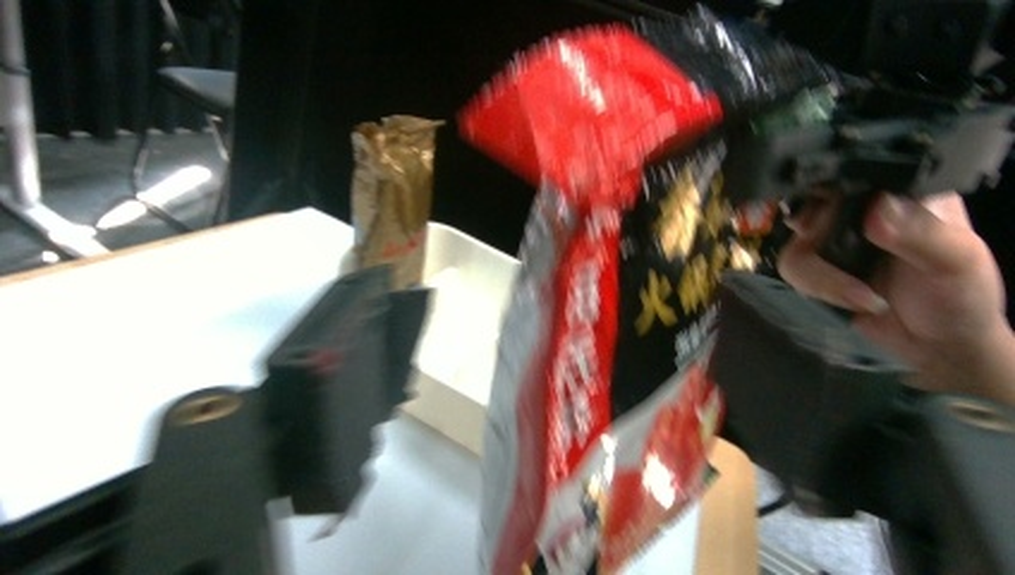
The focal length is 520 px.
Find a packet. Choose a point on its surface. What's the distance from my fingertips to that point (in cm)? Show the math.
Where the fingertips would meet: pixel (552, 322), depth ≈ 11.4 cm
Packet: pixel (393, 144), depth ≈ 35.3 cm
Ahead = object depth - fingertip depth = 35.3 - 11.4 = 23.9 cm
Right of the fingertips ≈ -8.7 cm
Down from the fingertips ≈ -10.5 cm
Straight-line distance = sqrt(ahead^2 + right^2 + down^2) = sqrt(23.9^2 + (-8.7)^2 + (-10.5)^2) = 27.5 cm
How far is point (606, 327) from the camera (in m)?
0.150
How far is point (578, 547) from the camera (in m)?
0.169
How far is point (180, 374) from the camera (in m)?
0.344
